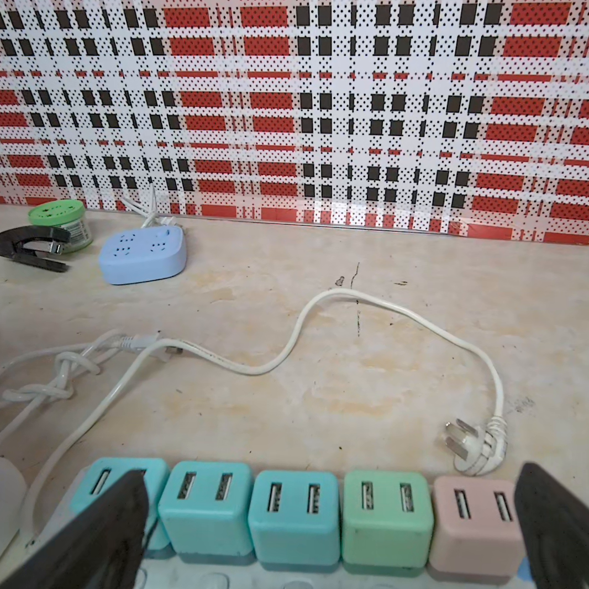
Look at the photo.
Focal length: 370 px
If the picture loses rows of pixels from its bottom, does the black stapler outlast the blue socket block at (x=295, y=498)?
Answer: yes
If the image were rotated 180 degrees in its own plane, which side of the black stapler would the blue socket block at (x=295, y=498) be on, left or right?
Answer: left
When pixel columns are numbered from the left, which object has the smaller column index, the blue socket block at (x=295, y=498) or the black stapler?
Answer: the black stapler
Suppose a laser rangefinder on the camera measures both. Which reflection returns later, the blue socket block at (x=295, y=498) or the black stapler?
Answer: the black stapler
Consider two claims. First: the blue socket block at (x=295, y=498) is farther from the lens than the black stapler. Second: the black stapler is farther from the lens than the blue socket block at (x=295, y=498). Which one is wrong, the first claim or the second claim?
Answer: the first claim
